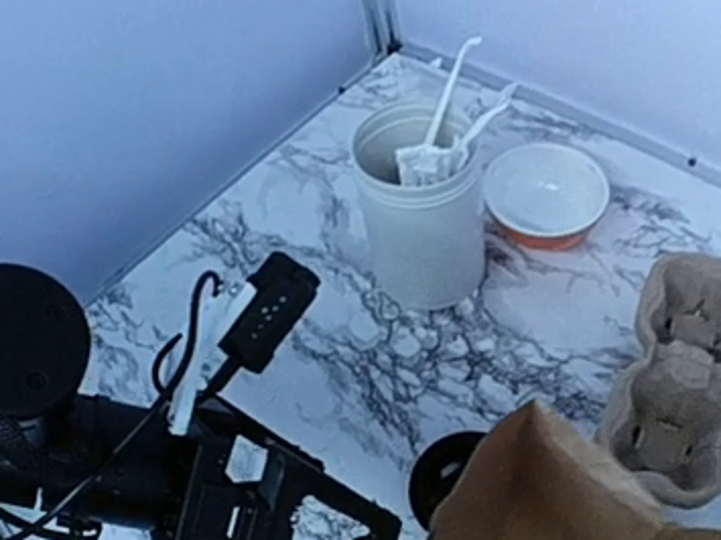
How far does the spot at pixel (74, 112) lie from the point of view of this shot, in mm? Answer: 638 mm.
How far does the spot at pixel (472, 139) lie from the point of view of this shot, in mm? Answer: 511 mm.
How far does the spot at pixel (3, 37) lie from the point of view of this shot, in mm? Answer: 544 mm.
